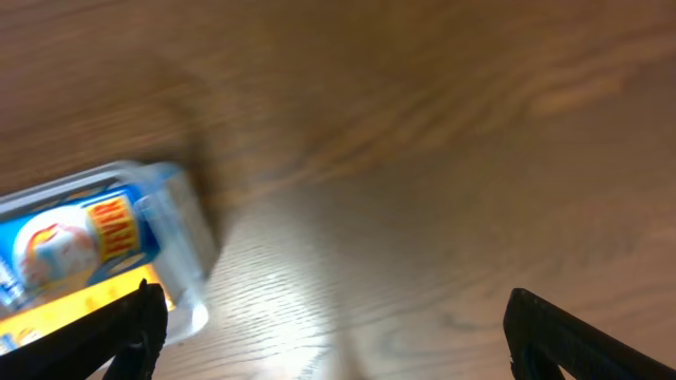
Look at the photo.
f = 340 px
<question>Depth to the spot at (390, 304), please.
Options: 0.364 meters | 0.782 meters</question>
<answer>0.364 meters</answer>
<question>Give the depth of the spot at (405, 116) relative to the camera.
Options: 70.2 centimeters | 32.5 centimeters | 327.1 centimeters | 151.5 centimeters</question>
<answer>32.5 centimeters</answer>
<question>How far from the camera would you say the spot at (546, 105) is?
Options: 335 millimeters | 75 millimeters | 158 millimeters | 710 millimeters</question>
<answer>335 millimeters</answer>
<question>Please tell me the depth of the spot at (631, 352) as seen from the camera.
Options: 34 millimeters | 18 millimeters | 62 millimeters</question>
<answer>62 millimeters</answer>
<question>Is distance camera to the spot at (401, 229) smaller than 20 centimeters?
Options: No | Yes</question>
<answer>No</answer>
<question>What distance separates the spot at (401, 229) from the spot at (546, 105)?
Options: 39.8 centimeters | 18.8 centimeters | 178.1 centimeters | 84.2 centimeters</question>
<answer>18.8 centimeters</answer>
